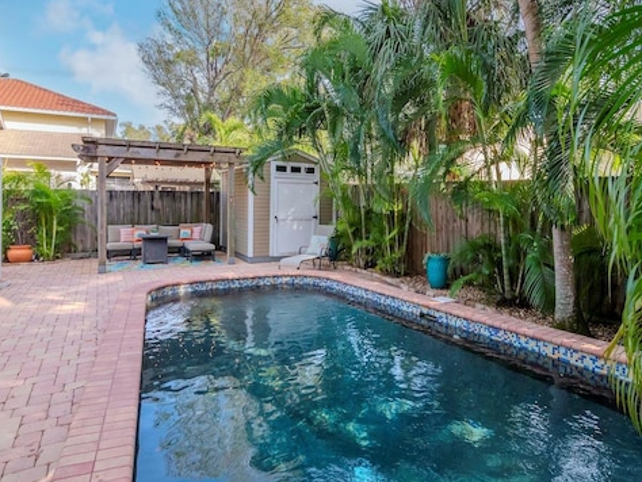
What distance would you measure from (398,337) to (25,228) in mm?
9880

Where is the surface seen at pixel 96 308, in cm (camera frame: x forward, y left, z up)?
(690, 322, -95)

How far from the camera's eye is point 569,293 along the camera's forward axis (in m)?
5.58

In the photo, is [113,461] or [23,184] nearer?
[113,461]

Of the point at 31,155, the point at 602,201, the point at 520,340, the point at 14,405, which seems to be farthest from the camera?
the point at 31,155

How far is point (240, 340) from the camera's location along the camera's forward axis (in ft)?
20.3

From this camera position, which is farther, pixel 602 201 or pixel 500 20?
pixel 500 20

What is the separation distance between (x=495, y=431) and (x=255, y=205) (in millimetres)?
8676

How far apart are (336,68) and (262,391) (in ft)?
20.8

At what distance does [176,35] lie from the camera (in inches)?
745

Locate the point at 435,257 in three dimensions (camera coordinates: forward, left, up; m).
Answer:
(8.04, -1.97, -0.28)

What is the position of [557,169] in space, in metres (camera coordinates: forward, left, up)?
(4.76, -2.46, 0.74)

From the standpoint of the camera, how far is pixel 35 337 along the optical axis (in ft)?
17.9

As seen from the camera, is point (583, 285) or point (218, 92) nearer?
point (583, 285)

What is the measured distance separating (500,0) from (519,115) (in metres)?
2.97

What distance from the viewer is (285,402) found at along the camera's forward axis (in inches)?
175

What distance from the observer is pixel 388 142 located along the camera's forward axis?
7.99m

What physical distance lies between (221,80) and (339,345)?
53.9 feet

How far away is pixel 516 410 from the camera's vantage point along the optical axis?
4256 mm

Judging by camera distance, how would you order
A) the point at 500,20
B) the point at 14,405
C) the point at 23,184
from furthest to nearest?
the point at 23,184 → the point at 500,20 → the point at 14,405

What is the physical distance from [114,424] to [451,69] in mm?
5048

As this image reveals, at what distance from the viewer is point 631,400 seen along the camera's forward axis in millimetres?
1747

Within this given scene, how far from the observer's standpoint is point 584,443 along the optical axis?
3707mm
